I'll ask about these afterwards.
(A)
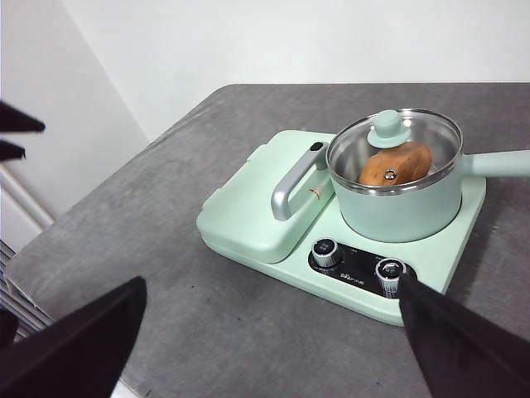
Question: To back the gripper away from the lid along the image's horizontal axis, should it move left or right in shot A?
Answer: Left.

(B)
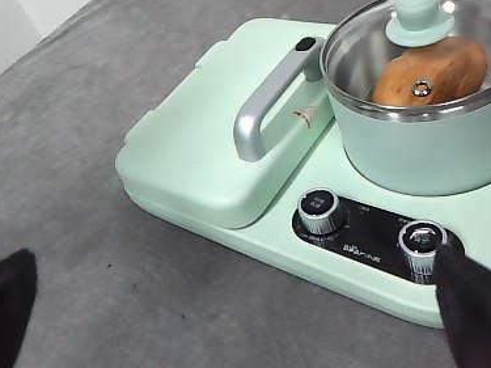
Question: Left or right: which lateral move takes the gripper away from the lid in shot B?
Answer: Left.

